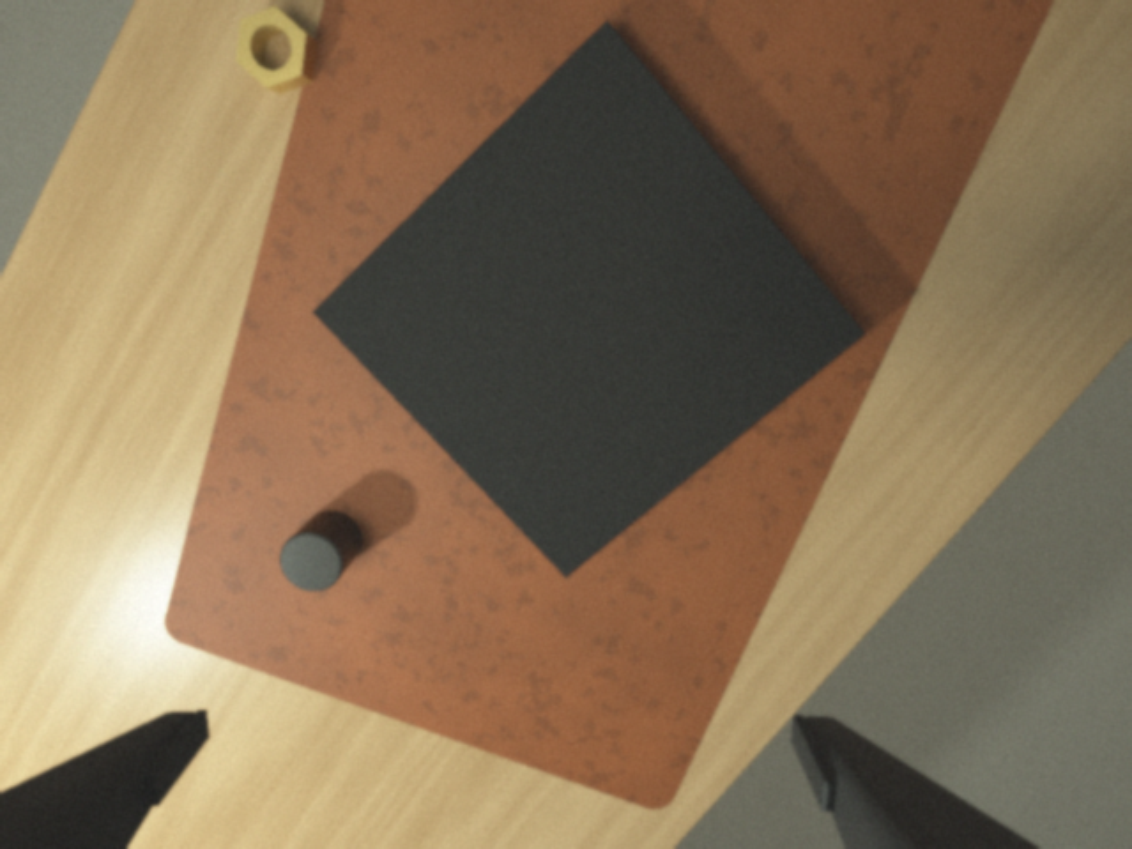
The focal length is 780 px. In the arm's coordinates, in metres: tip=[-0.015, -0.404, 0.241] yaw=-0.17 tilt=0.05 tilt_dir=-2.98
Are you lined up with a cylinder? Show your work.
Cylinder: at (321, 550)
Where the gripper would land: (576, 377)
Gap right in the image ≈ -0.134 m
Gap up in the image ≈ -0.092 m
Image right, in the arm's axes = (cos(yaw), sin(yaw)) = (cos(-0.17), sin(-0.17)) = (0.986, -0.169)
Image up, in the arm's axes = (-sin(yaw), cos(yaw)) = (0.169, 0.986)
Move = gap right × image right + gap up × image up = -0.134 × (0.986, -0.169) + (-0.092) × (0.169, 0.986) = (-0.148, -0.068) m
Target = tip + move = (-0.015, -0.404) + (-0.148, -0.068) = (-0.163, -0.472) m
Distance to move = √((-0.148)² + (-0.068)²) = 0.163 m
Lined up (within 0.02 m)? 0.163 ≥ 0.02, so no
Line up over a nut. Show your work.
Nut: at (257, 43)
Where the gripper would land: (576, 377)
Gap right in the image ≈ -0.157 m
Gap up in the image ≈ 0.161 m
Image right, in the arm's axes = (cos(yaw), sin(yaw)) = (cos(-0.17), sin(-0.17)) = (0.986, -0.169)
Image up, in the arm's axes = (-sin(yaw), cos(yaw)) = (0.169, 0.986)
Move = gap right × image right + gap up × image up = -0.157 × (0.986, -0.169) + 0.161 × (0.169, 0.986) = (-0.128, 0.185) m
Target = tip + move = (-0.015, -0.404) + (-0.128, 0.185) = (-0.143, -0.219) m
Distance to move = √((-0.128)² + 0.185²) = 0.225 m
Lined up to begin with (within 0.02 m)? 0.225 ≥ 0.02, so no
